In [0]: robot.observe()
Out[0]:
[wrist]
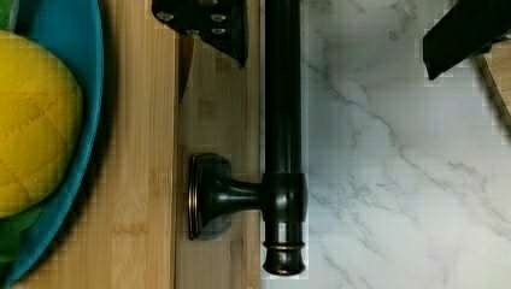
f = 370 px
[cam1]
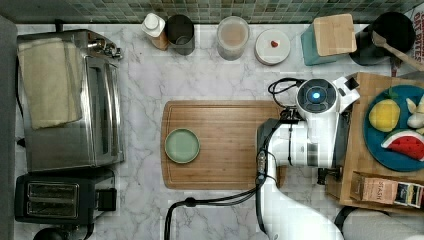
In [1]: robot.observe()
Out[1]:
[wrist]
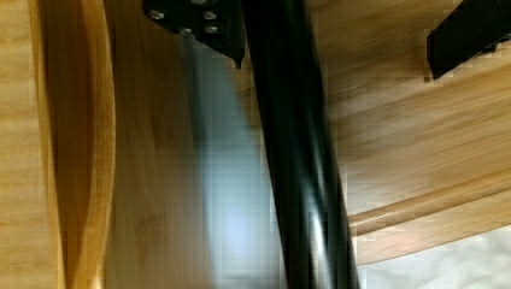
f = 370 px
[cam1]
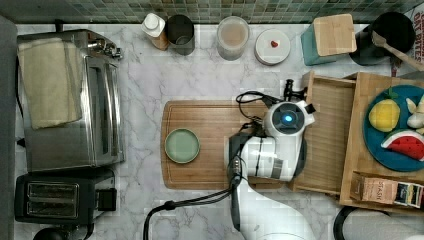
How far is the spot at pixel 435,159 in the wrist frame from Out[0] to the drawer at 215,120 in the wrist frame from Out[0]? Best guess: 0.16 metres.
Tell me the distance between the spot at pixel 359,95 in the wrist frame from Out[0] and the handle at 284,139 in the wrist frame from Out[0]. That's roughly 0.10 metres.
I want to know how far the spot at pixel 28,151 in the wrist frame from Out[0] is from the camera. Estimated at 0.16 metres.
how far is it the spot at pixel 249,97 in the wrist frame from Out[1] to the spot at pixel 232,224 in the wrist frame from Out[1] Roughly 0.07 metres.
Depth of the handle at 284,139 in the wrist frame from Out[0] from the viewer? It's roughly 0.21 metres from the lens.
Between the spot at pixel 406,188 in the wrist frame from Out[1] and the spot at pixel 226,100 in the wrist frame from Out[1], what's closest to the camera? The spot at pixel 406,188 in the wrist frame from Out[1] sits closer.
